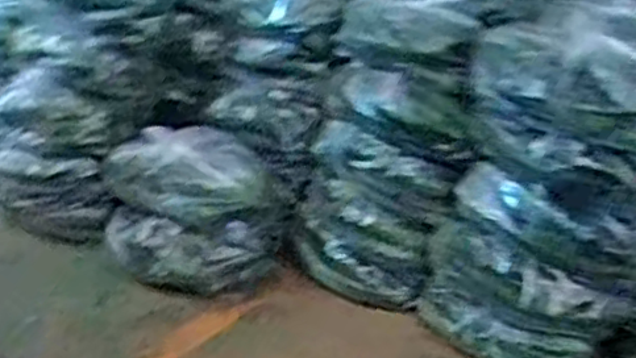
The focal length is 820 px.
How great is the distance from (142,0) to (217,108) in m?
0.319

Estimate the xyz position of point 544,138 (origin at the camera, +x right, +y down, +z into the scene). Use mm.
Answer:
(408, -73, 1497)

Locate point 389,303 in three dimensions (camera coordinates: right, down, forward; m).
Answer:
(0.152, 0.266, 1.772)

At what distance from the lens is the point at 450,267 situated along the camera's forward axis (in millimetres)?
1678

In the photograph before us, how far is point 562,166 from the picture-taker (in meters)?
1.502

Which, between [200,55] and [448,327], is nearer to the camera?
[448,327]

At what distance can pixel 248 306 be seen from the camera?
1.764 metres

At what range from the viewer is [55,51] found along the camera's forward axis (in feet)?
5.797

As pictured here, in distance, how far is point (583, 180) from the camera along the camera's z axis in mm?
1500

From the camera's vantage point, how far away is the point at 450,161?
65.54 inches

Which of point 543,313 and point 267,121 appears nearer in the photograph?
point 543,313

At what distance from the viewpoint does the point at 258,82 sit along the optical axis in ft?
6.474

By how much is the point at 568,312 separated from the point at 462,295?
0.686 ft

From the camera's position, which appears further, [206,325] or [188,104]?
[188,104]

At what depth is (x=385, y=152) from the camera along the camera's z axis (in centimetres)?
174.3

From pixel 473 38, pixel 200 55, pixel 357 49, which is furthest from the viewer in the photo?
pixel 200 55

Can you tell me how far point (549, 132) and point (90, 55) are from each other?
100.7 centimetres

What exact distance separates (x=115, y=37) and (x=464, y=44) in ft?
2.526

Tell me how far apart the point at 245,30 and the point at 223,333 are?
718 mm

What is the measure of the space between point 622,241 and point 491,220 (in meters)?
0.238

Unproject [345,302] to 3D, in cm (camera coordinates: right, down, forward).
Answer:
(6.0, 26.6, 178.8)

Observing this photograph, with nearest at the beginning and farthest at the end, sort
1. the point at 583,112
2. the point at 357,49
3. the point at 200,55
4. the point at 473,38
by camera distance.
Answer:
the point at 583,112
the point at 473,38
the point at 357,49
the point at 200,55

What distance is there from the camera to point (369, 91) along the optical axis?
1.740 metres
